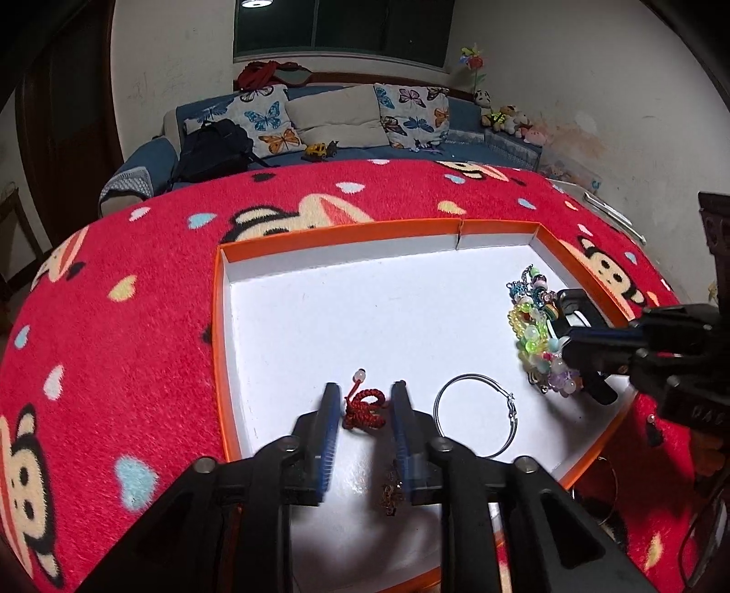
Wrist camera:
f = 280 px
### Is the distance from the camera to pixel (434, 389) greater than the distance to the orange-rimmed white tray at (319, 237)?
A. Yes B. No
B

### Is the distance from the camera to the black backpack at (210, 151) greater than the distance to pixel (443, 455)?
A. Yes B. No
A

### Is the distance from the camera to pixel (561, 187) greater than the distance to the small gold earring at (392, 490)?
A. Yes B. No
A

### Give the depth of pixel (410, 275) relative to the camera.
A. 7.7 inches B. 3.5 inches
A

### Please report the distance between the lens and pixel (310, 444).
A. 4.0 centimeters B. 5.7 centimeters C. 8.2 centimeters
C

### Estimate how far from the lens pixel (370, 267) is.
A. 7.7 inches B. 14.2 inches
A

